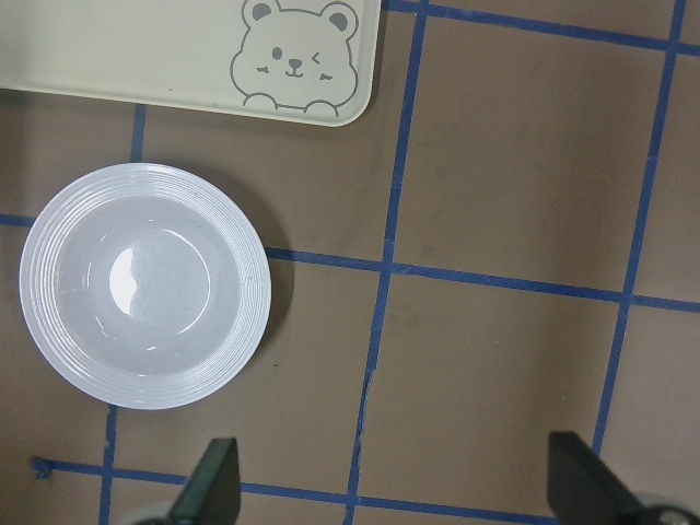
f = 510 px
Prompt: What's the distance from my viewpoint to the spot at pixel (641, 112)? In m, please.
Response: 0.476 meters

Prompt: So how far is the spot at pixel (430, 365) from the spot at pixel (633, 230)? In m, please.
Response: 0.235 meters

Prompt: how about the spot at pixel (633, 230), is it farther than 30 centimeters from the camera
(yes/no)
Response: yes

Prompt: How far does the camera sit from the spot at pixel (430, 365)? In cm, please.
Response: 50.0 centimeters

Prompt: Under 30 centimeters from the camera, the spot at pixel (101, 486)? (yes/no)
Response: no

